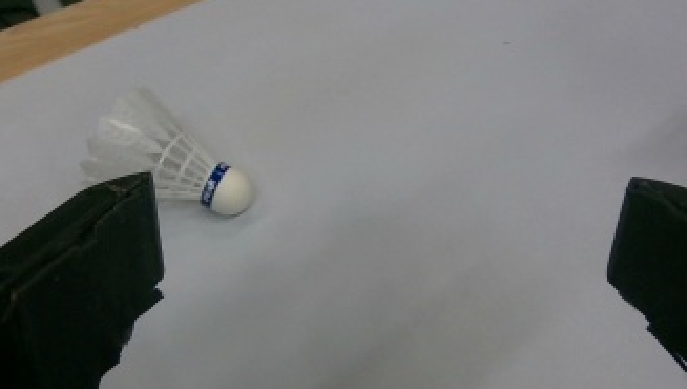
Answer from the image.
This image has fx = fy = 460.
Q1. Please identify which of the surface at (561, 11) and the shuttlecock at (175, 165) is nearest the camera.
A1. shuttlecock at (175, 165)

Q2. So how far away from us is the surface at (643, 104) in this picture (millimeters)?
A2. 305

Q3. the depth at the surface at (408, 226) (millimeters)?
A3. 254

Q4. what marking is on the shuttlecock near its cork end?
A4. It has a blue band with white lettering around it.

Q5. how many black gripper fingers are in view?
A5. Two fingers.

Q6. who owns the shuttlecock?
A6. Can't tell who owns it from the photo.

